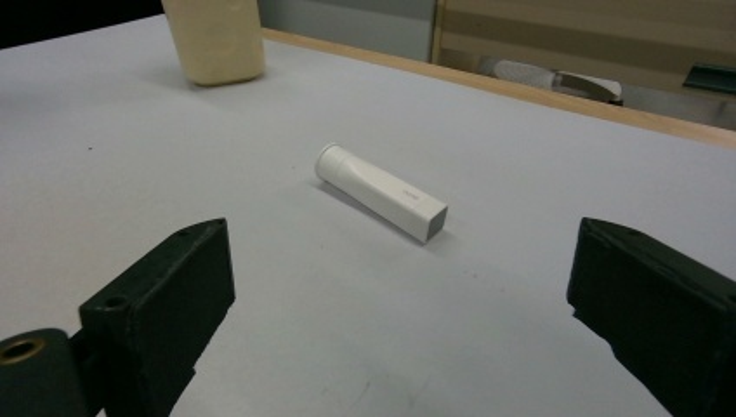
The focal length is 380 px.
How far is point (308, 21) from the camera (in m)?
1.649
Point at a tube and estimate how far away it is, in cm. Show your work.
Pixel: (379, 190)
Endpoints: (371, 208), (390, 173)
Size in pixels = sqrt((390 - 371)**2 + (208 - 173)**2) = 40 px
True size ~ 2.4 cm
Depth = focal length * true size / size in pixels = 380 * 2.4 / 40 = 22.8 cm
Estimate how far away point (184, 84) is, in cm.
39.0
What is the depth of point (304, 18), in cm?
164.5
